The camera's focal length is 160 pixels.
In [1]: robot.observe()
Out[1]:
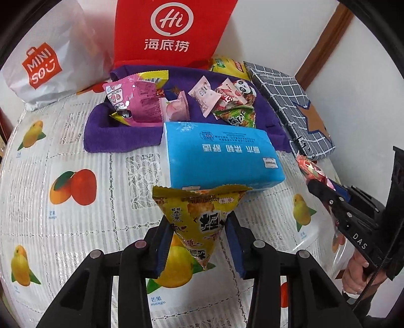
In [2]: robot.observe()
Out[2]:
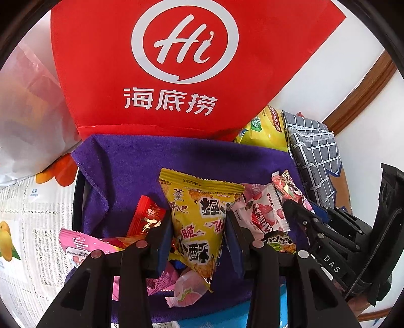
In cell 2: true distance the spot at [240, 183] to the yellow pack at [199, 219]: 14 centimeters.
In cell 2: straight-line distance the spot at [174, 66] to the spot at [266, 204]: 18 centimeters.
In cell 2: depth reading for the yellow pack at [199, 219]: 10 centimeters.
